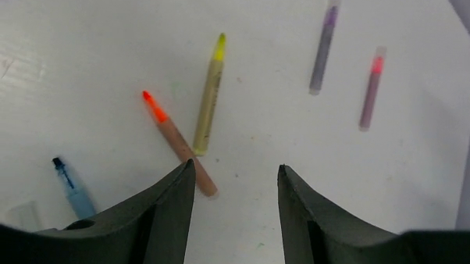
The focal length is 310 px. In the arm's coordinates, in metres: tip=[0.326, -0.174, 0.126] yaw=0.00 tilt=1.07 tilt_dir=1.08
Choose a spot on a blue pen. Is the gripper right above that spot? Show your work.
Blue pen: at (82, 205)
Where the gripper would land: (148, 156)
Gap right in the image: about -0.046 m
Gap up in the image: about -0.032 m
Image right, in the arm's axes = (cos(yaw), sin(yaw)) = (cos(0.00), sin(0.00)) = (1.000, 0.000)
Image up, in the arm's axes = (-sin(yaw), cos(yaw)) = (0.000, 1.000)
Move = gap right * image right + gap up * image up = -0.046 * (1.000, 0.000) + (-0.032) * (0.000, 1.000) = (-0.046, -0.032) m
Target = tip + move = (0.326, -0.174) + (-0.046, -0.032) = (0.280, -0.206) m
Length of the move = sqrt((-0.046)^2 + (-0.032)^2) = 0.056 m
Lined up (within 0.02 m)? 0.056 >= 0.02, so no
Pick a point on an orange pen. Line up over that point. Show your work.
Orange pen: at (167, 127)
Where the gripper would land: (148, 156)
Gap right in the image: about 0.013 m
Gap up in the image: about 0.022 m
Image right, in the arm's axes = (cos(yaw), sin(yaw)) = (cos(0.00), sin(0.00)) = (1.000, 0.000)
Image up, in the arm's axes = (-sin(yaw), cos(yaw)) = (0.000, 1.000)
Move = gap right * image right + gap up * image up = 0.013 * (1.000, 0.000) + 0.022 * (0.000, 1.000) = (0.013, 0.022) m
Target = tip + move = (0.326, -0.174) + (0.013, 0.022) = (0.339, -0.152) m
Length of the move = sqrt(0.013^2 + 0.022^2) = 0.026 m
Lined up before the move (within 0.02 m)? 0.026 >= 0.02, so no
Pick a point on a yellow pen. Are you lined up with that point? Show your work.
Yellow pen: at (208, 101)
Where the gripper would land: (148, 156)
Gap right in the image: about 0.048 m
Gap up in the image: about 0.045 m
Image right, in the arm's axes = (cos(yaw), sin(yaw)) = (cos(0.00), sin(0.00)) = (1.000, 0.000)
Image up, in the arm's axes = (-sin(yaw), cos(yaw)) = (0.000, 1.000)
Move = gap right * image right + gap up * image up = 0.048 * (1.000, 0.000) + 0.045 * (0.000, 1.000) = (0.048, 0.045) m
Target = tip + move = (0.326, -0.174) + (0.048, 0.045) = (0.374, -0.129) m
Length of the move = sqrt(0.048^2 + 0.045^2) = 0.066 m
Lined up (within 0.02 m)? 0.066 >= 0.02, so no
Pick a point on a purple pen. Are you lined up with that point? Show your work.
Purple pen: at (326, 34)
Where the gripper would land: (148, 156)
Gap right in the image: about 0.203 m
Gap up in the image: about 0.134 m
Image right, in the arm's axes = (cos(yaw), sin(yaw)) = (cos(0.00), sin(0.00)) = (1.000, 0.000)
Image up, in the arm's axes = (-sin(yaw), cos(yaw)) = (0.000, 1.000)
Move = gap right * image right + gap up * image up = 0.203 * (1.000, 0.000) + 0.134 * (0.000, 1.000) = (0.203, 0.134) m
Target = tip + move = (0.326, -0.174) + (0.203, 0.134) = (0.529, -0.040) m
Length of the move = sqrt(0.203^2 + 0.134^2) = 0.243 m
Lined up (within 0.02 m)? 0.243 >= 0.02, so no
